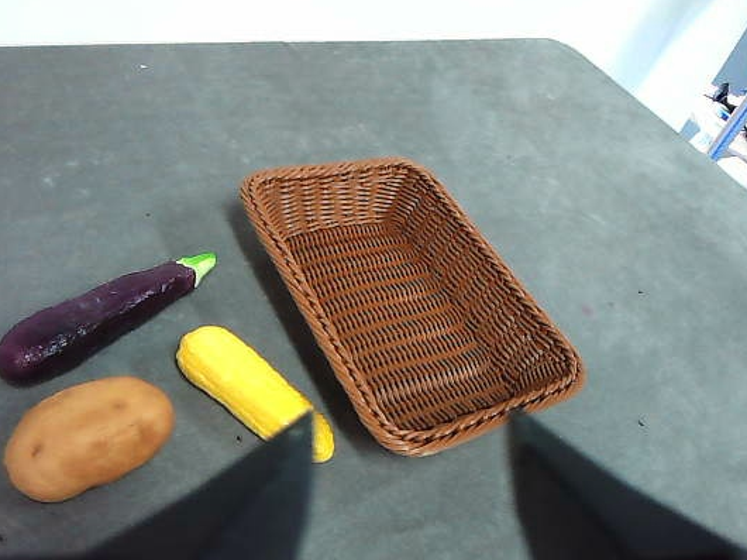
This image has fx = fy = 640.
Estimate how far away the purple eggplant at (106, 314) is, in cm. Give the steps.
Real span: about 3.9 cm
Edge pixels: (93, 288), (118, 337)
Span in the image = sqrt((118 - 93)^2 + (337 - 288)^2) = 55 px
Distance from the camera = focal length * real span / span in the image = 640 * 3.9 / 55 = 45.4 cm
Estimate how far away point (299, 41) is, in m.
0.86
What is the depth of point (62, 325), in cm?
42.6
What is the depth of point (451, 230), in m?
0.60
